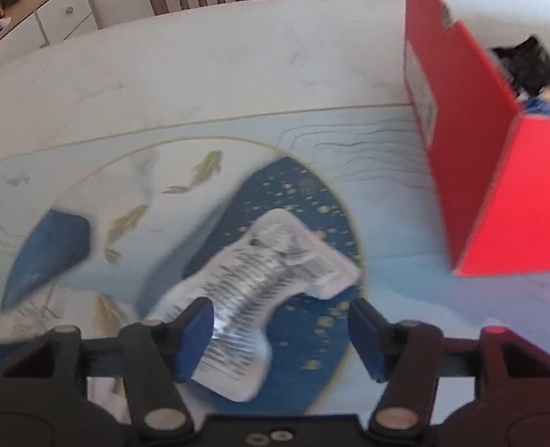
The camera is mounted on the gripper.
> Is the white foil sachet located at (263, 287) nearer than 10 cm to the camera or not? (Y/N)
N
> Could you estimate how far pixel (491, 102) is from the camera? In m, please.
0.135 m
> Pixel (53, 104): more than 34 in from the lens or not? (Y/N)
N
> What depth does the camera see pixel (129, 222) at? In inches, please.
10.0 in
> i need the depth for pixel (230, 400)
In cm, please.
17.2 cm
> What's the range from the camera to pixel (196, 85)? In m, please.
0.357 m
